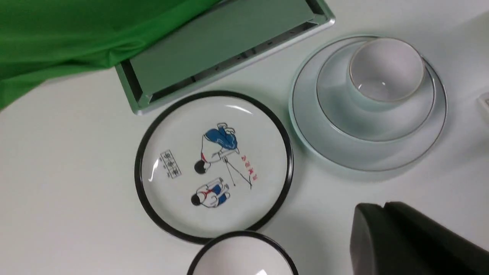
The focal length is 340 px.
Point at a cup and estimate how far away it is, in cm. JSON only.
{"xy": [386, 66], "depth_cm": 37.2}
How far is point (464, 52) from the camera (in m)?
0.434
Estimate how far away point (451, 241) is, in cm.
9.1
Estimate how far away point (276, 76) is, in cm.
45.1
